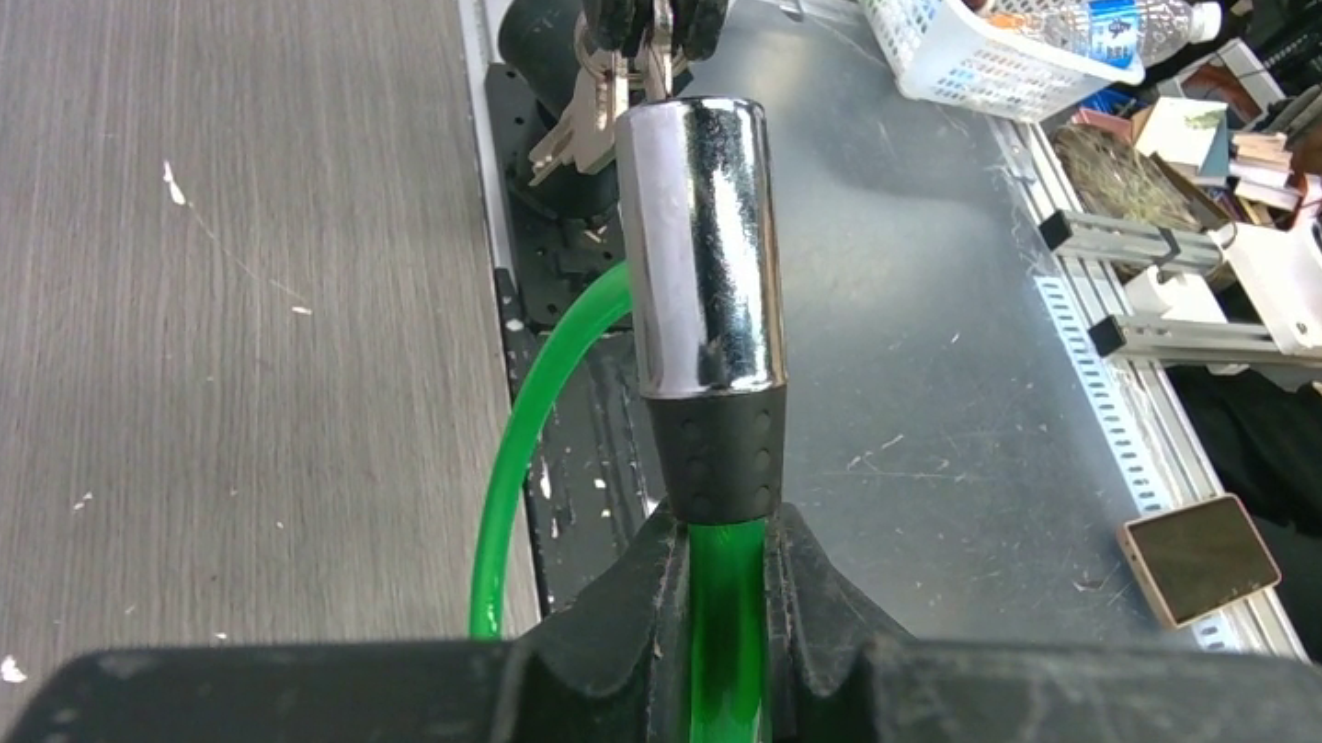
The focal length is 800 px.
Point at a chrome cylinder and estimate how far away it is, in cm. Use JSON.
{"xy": [688, 140], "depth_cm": 9.9}
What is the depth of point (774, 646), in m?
0.08
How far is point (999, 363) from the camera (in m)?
0.62
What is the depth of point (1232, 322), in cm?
78.4
